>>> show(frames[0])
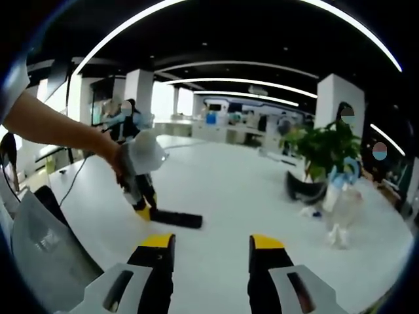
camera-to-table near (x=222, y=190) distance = 46.6 cm.
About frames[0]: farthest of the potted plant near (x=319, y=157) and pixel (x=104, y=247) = The potted plant near (x=319, y=157).
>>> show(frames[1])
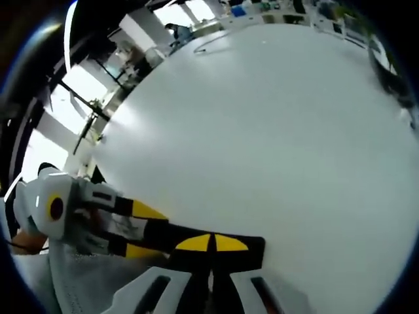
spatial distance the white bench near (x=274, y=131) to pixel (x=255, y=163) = 5.0 cm.
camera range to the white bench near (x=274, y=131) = 15.3 cm.
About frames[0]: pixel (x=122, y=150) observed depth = 21.4 cm.
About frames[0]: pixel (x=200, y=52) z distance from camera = 245.5 cm.
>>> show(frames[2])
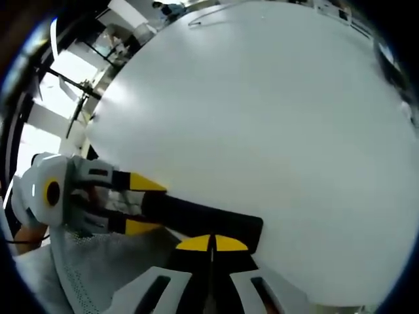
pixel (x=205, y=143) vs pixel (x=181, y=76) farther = Pixel (x=181, y=76).
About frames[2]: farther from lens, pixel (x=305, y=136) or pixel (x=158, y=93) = Pixel (x=158, y=93).
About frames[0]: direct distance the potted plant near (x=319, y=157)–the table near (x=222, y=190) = 37.0 cm.
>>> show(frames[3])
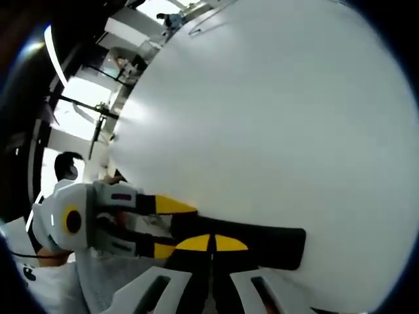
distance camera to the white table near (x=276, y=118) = 12.7 cm.
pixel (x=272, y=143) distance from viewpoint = 12.5 cm.
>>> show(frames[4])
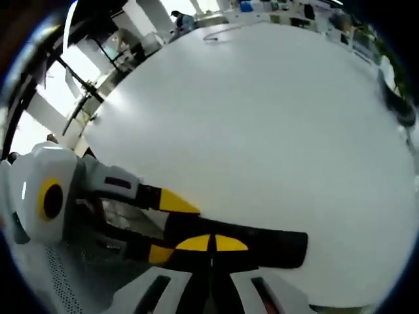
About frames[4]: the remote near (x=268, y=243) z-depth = 10.3 cm.
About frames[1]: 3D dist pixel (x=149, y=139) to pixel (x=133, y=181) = 9.2 cm.
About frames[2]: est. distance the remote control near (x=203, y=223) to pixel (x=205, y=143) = 9.1 cm.
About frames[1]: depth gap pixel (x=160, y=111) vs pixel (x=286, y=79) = 12.4 cm.
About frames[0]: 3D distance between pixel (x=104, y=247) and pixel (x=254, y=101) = 565.8 cm.
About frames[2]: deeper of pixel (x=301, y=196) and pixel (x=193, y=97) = Pixel (x=193, y=97).
